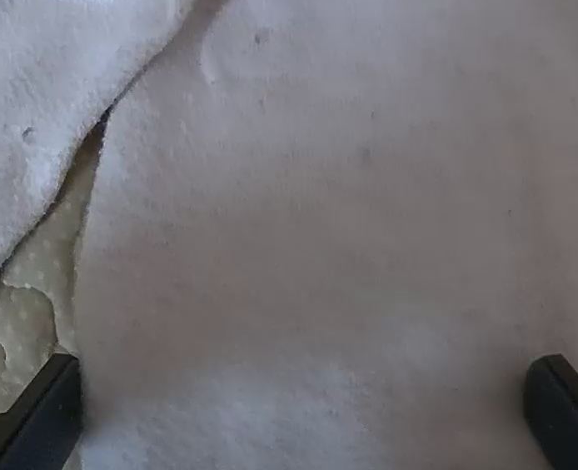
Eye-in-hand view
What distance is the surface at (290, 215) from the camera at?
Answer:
0.132 m
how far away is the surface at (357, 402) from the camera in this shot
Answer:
0.109 m
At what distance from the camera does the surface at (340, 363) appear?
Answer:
0.112 m
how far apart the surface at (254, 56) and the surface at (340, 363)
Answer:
0.099 m
